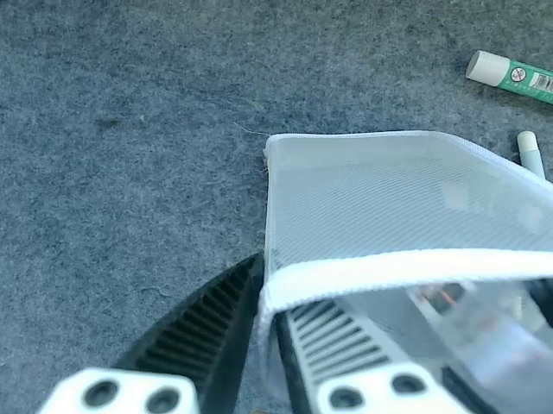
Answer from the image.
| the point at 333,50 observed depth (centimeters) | 30.1 |
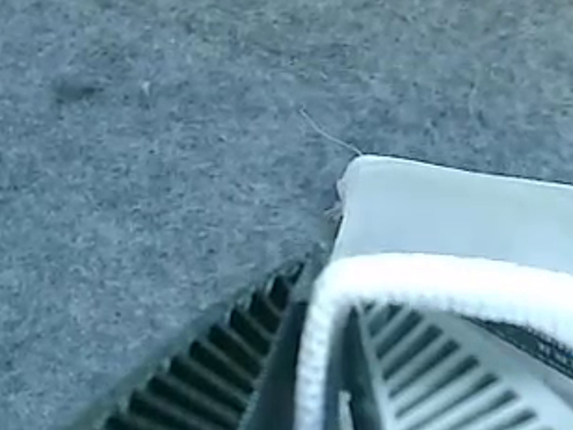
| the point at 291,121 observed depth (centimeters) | 31.6 |
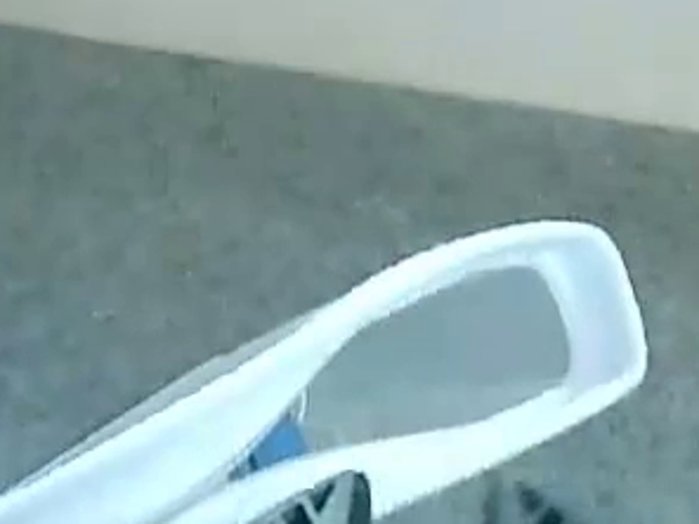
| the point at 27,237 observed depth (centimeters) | 43.3 |
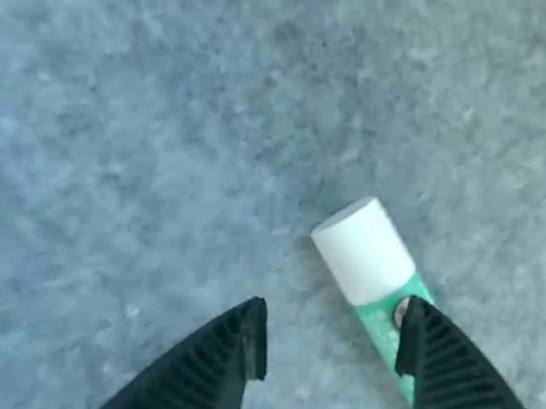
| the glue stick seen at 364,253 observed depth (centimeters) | 12.7 |
